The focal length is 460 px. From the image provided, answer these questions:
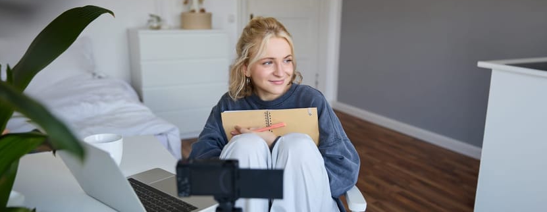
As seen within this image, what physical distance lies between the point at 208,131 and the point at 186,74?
216cm

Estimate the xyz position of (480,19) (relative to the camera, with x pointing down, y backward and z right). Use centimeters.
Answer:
(-57, -301, 137)

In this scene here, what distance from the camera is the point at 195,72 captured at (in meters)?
3.45

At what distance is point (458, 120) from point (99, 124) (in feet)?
7.78

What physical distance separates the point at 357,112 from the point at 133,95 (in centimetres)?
204

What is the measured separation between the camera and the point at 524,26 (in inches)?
110

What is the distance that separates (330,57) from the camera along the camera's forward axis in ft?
14.7

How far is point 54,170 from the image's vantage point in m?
1.13

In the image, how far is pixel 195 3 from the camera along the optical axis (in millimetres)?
3565

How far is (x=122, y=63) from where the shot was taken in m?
3.61

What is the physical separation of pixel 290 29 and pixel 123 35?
150 cm

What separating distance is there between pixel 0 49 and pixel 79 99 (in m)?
0.61

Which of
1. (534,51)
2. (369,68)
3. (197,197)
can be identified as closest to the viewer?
(197,197)

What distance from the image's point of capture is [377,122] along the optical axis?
400 cm

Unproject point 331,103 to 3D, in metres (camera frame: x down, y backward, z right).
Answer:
(-0.03, -4.55, 0.58)

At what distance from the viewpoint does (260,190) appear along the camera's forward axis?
548mm

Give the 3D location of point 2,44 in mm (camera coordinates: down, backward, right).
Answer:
(-365, -2730, -1606)

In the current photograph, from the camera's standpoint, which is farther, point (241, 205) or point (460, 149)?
point (460, 149)

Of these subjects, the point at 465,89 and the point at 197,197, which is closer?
the point at 197,197

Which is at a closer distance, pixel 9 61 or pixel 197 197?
pixel 197 197

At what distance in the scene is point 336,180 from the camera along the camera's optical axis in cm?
115

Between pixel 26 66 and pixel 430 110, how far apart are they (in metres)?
3.22

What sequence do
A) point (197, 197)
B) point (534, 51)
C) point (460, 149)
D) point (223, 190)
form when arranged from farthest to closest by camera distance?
point (460, 149), point (534, 51), point (197, 197), point (223, 190)
